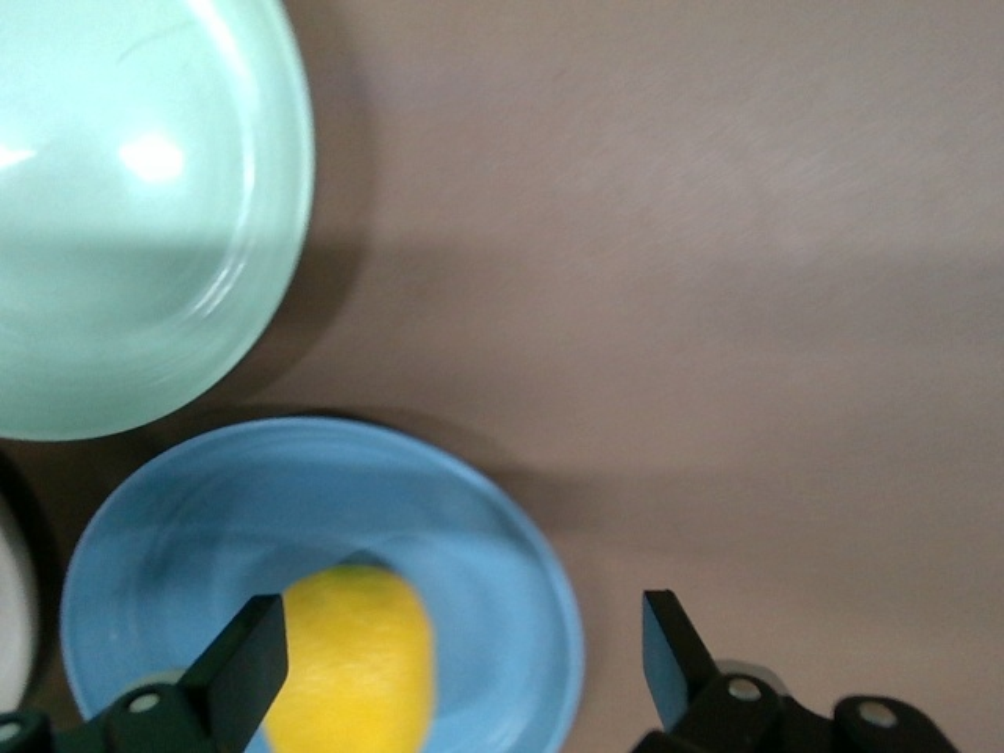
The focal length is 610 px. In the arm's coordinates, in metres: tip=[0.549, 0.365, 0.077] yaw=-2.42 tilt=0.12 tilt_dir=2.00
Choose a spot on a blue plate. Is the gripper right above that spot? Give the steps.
Blue plate: pixel (471, 518)
Where the gripper would land: (481, 498)
Offset right in the image ≈ -0.004 m
Offset up in the image ≈ -0.008 m
Image right, in the arm's axes = (cos(yaw), sin(yaw)) = (cos(-2.42), sin(-2.42)) = (-0.751, -0.661)
Image up, in the arm's axes = (-sin(yaw), cos(yaw)) = (0.661, -0.751)
Move = offset right × image right + offset up × image up = -0.004 × (-0.751, -0.661) + (-0.008) × (0.661, -0.751) = (-0.002, 0.009) m
New position = tip + move = (0.549, 0.365) + (-0.002, 0.009) = (0.547, 0.374) m
Length of the move = √((-0.002)² + 0.009²) = 0.009 m
Lined up (within 0.02 m)? 0.009 < 0.02, so yes
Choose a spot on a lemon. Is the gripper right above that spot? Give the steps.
Lemon: pixel (353, 659)
Where the gripper would land: (481, 498)
Offset right in the image ≈ -0.041 m
Offset up in the image ≈ -0.040 m
Image right, in the arm's axes = (cos(yaw), sin(yaw)) = (cos(-2.42), sin(-2.42)) = (-0.751, -0.661)
Image up, in the arm's axes = (-sin(yaw), cos(yaw)) = (0.661, -0.751)
Move = offset right × image right + offset up × image up = -0.041 × (-0.751, -0.661) + (-0.040) × (0.661, -0.751) = (0.004, 0.057) m
New position = tip + move = (0.549, 0.365) + (0.004, 0.057) = (0.553, 0.422) m
Length of the move = √(0.004² + 0.057²) = 0.057 m
Lined up (within 0.02 m)? 0.057 ≥ 0.02, so no
